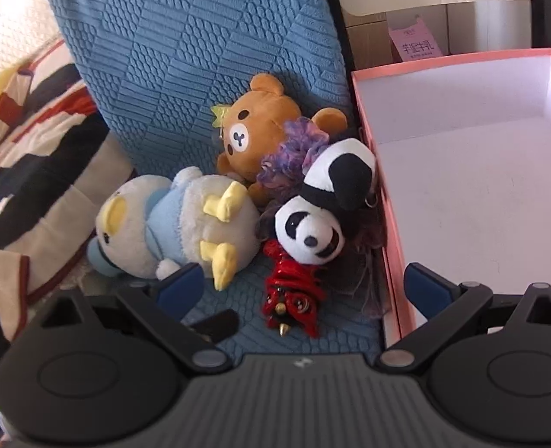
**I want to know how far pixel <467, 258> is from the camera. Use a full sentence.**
The picture puts pixel <467, 258> at a depth of 270 millimetres.

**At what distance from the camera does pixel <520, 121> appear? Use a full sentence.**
Pixel <520, 121> sits 332 millimetres from the camera.

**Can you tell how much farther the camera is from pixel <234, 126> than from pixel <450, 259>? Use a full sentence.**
Depth-wise, pixel <234, 126> exceeds pixel <450, 259> by 78 millimetres.

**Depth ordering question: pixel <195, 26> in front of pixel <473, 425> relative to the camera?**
No

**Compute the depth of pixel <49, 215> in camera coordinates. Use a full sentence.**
The picture puts pixel <49, 215> at a depth of 369 millimetres.

